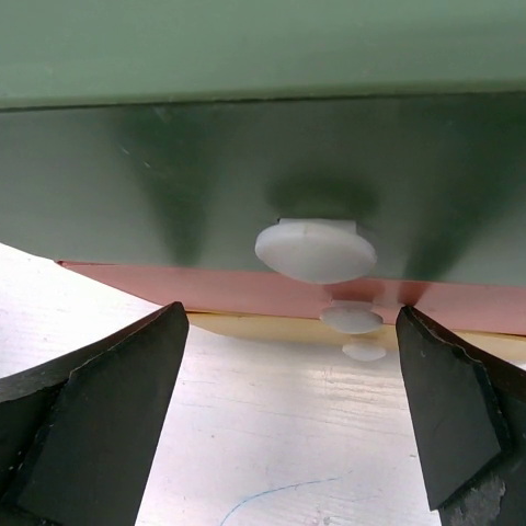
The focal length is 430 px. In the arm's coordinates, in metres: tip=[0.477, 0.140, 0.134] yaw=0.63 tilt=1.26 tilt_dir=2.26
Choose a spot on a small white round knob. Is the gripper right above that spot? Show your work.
Small white round knob: pixel (316, 251)
Going straight down, the gripper lands at: (290, 317)
Error right in the image ≈ 0.022 m
Error up in the image ≈ -0.007 m, after correcting for the viewing angle (in raw pixels, the point is above the landing spot)
Image right, in the arm's axes = (cos(yaw), sin(yaw)) = (cos(0.63), sin(0.63)) = (0.808, 0.589)
Image up, in the arm's axes = (-sin(yaw), cos(yaw)) = (-0.589, 0.808)
Move = error right · image right + error up · image up = 0.022 · (0.808, 0.589) + (-0.007) · (-0.589, 0.808) = (0.022, 0.007) m
Target = tip + move = (0.477, 0.140) + (0.022, 0.007) = (0.499, 0.147) m
Length of the move = √(0.022² + 0.007²) = 0.023 m
Lined up (within 0.02 m)? 0.023 ≥ 0.02, so no
